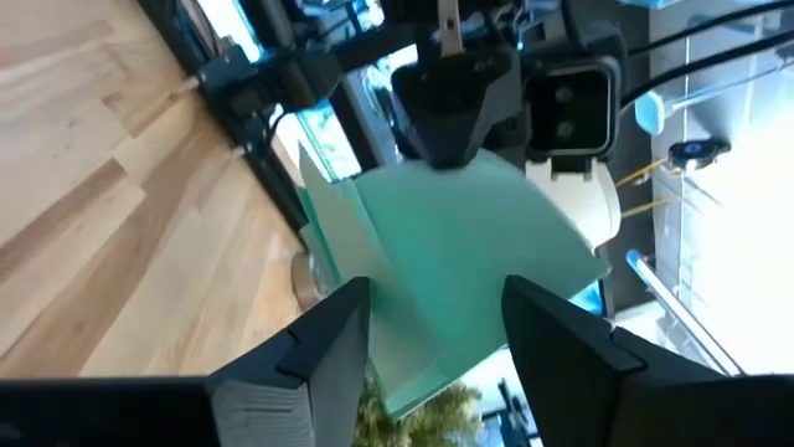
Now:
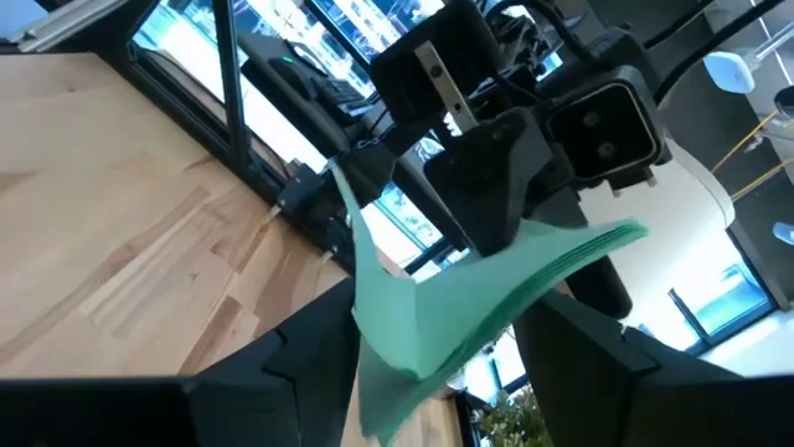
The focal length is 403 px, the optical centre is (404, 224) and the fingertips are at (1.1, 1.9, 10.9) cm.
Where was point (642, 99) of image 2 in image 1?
[615, 93]
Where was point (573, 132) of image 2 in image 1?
[541, 102]
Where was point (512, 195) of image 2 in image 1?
[478, 127]
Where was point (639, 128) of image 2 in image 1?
[603, 118]
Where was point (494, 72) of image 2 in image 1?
[489, 12]
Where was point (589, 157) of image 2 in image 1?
[547, 131]
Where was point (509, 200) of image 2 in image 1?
[474, 130]
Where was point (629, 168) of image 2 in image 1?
[576, 155]
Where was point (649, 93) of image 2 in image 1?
[620, 94]
